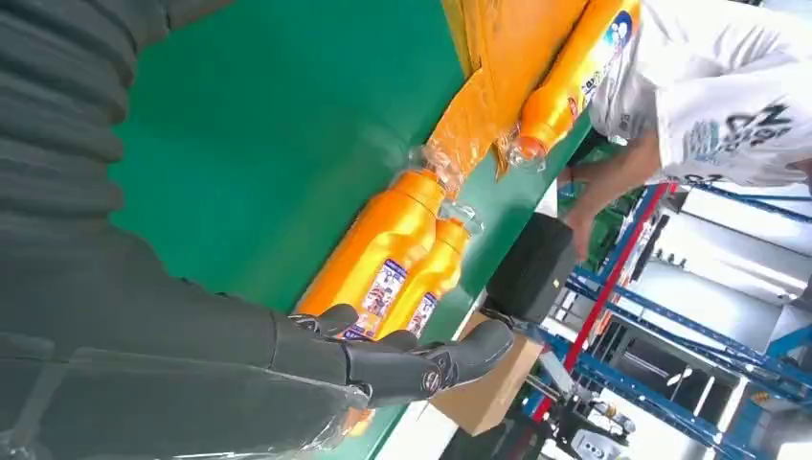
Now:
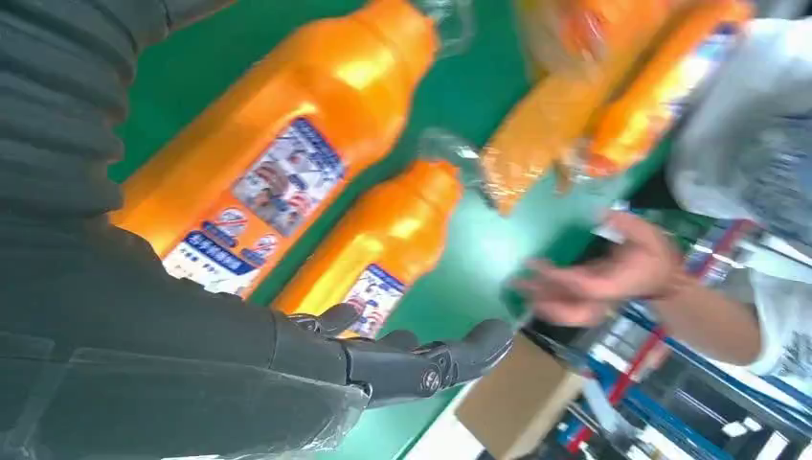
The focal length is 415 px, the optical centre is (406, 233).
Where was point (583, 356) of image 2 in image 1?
[538, 331]
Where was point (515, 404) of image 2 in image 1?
[482, 381]
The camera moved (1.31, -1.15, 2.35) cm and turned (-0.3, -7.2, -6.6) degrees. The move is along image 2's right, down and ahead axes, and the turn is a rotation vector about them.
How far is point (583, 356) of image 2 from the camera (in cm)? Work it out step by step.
In image 1: (538, 331)
Lens distortion: small
With the camera's turn undone = (538, 331) rotated by (0.3, 7.2, 6.6) degrees = (585, 352)
Parallax in y = 352 - 356 = -4 px, too small to triangulate
Estimated depth ~ 87.0 cm
